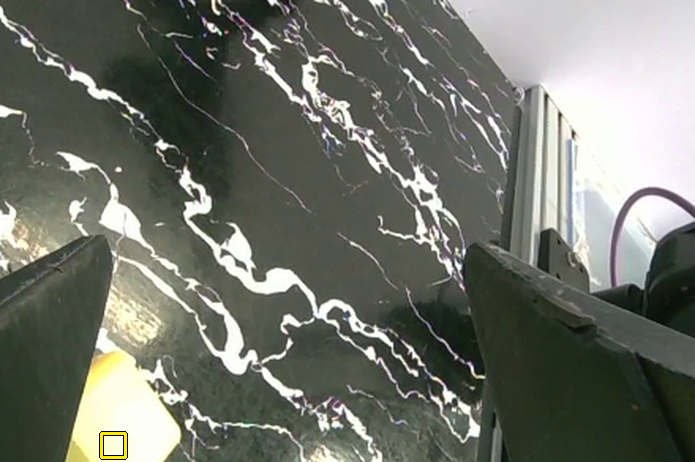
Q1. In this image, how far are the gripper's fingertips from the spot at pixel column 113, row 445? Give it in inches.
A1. approx. 3.7in

